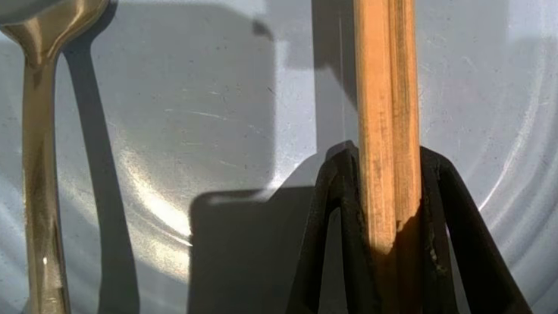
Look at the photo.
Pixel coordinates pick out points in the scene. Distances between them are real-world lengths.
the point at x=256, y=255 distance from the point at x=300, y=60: 0.05m
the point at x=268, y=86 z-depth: 0.13m
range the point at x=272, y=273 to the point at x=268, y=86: 0.05m
